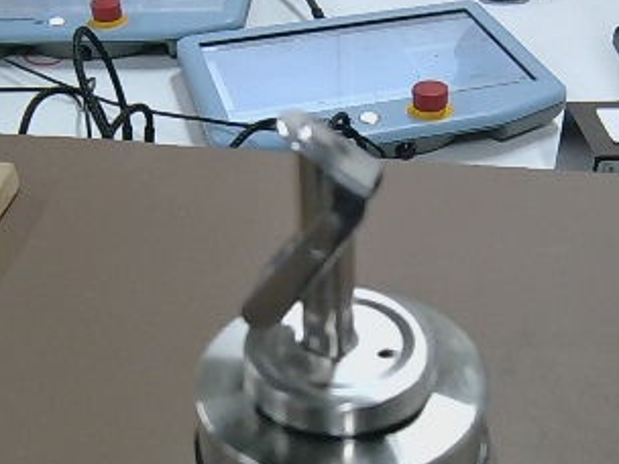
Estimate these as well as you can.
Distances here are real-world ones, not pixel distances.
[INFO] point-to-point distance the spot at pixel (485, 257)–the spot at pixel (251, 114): 340 mm
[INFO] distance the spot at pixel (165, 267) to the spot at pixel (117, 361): 69 mm
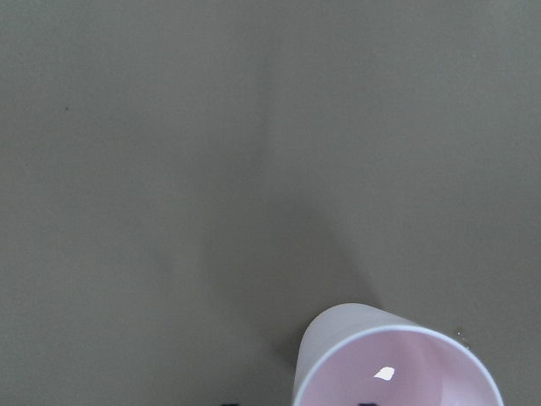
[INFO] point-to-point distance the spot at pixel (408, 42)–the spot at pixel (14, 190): 235 mm
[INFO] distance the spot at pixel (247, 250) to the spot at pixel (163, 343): 69 mm
